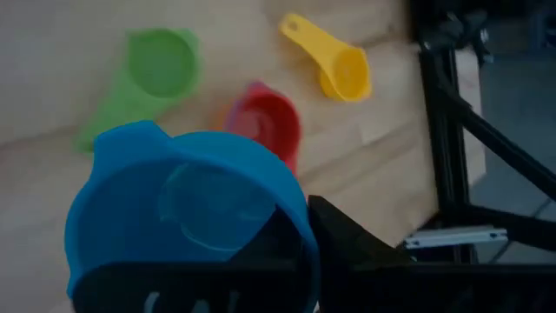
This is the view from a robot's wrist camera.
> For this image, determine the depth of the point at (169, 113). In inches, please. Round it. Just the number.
11
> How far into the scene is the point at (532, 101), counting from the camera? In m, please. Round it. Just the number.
2.33
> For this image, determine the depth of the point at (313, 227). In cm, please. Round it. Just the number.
8
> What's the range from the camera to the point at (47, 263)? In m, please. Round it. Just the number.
0.24
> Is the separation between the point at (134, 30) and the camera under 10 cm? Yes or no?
no
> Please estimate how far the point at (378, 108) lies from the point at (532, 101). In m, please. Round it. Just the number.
2.77
